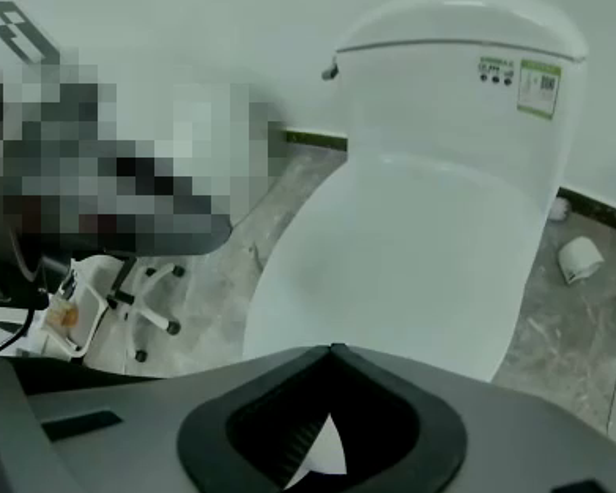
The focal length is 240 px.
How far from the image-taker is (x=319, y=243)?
363 millimetres

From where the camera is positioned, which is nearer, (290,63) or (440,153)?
(440,153)

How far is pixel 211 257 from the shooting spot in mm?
1172

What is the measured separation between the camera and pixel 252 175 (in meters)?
1.075

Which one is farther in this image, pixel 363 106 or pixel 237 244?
pixel 237 244

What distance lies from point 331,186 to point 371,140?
13.1 cm

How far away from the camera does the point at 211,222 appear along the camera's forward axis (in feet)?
0.471

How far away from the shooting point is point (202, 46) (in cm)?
92.2

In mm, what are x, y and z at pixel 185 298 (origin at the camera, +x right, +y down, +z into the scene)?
(-613, 262, 1131)

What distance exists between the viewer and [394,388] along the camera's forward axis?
0.226ft

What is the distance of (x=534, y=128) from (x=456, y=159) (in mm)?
137

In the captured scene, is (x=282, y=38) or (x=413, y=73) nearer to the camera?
(x=413, y=73)

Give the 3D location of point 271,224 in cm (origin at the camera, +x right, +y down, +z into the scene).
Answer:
(-16.8, -10.0, 109.4)

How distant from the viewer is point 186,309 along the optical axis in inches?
42.99

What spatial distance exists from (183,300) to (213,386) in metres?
1.233

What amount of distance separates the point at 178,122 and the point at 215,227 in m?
1.227

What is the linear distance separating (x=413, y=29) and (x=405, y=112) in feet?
0.437

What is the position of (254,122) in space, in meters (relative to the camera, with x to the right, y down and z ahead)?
(-0.243, -0.539, 0.957)

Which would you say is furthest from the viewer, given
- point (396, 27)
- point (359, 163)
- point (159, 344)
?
point (159, 344)

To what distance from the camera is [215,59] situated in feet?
3.194

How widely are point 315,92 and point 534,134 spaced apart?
0.841m

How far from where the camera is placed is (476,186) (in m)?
0.305

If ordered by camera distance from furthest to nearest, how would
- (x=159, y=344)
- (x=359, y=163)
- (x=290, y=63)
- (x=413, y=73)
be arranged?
(x=159, y=344)
(x=290, y=63)
(x=359, y=163)
(x=413, y=73)
